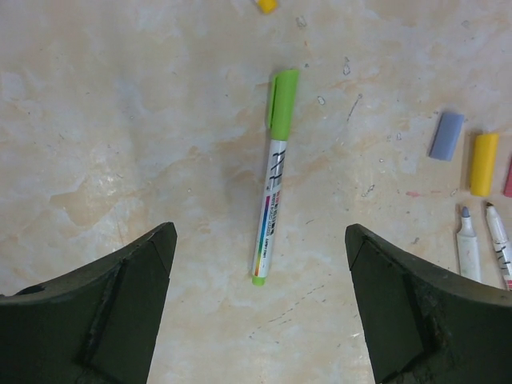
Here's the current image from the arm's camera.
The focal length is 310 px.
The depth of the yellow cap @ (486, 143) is 8 in.
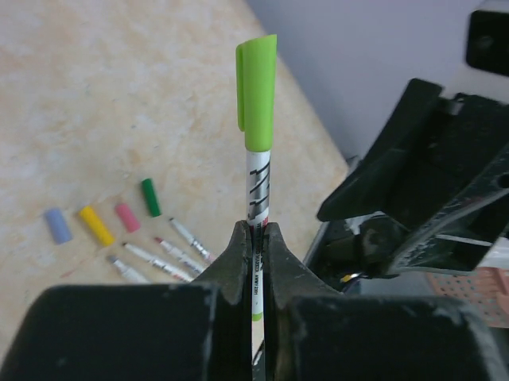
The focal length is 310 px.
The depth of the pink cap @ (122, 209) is 12 in.
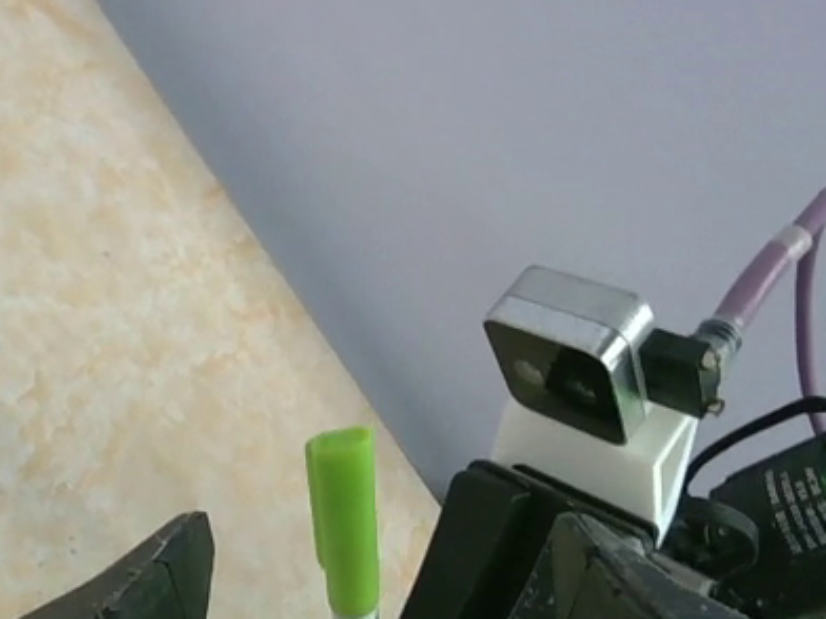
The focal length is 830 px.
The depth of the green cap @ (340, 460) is 6 in.
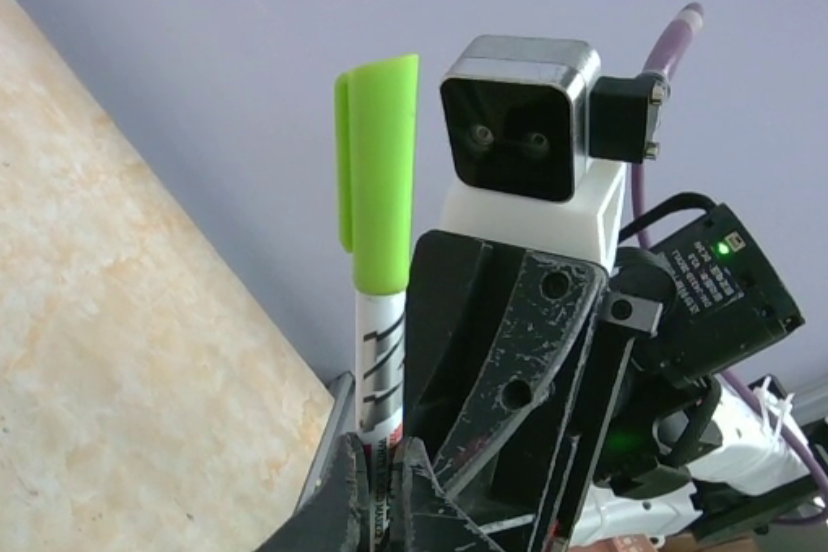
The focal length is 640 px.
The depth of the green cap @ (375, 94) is 4 in.
